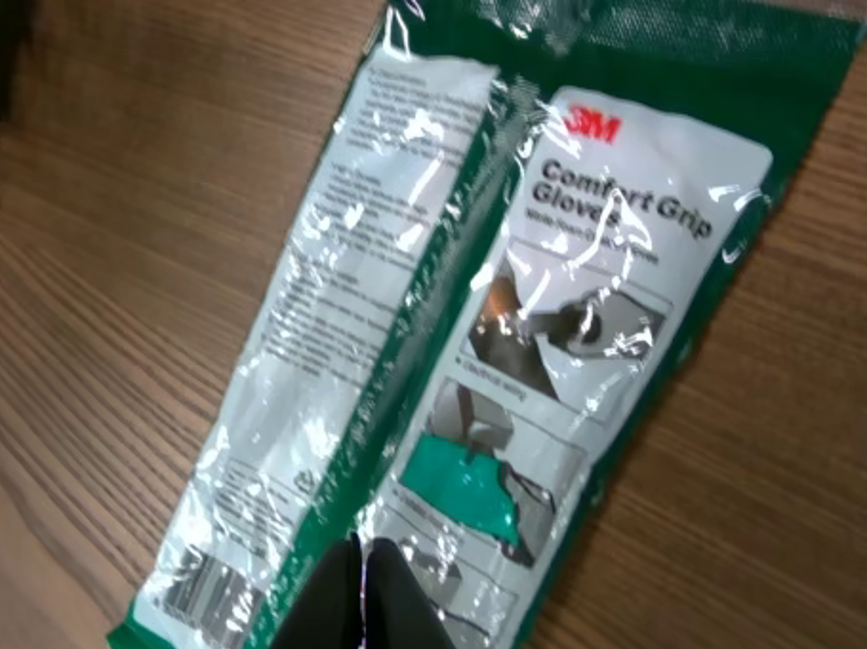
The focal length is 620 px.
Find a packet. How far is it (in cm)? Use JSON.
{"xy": [568, 143], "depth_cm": 17.9}
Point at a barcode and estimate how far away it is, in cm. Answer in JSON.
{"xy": [212, 600], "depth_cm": 22.7}
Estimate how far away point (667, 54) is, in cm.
17.7
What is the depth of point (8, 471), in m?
0.303
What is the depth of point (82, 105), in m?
0.290
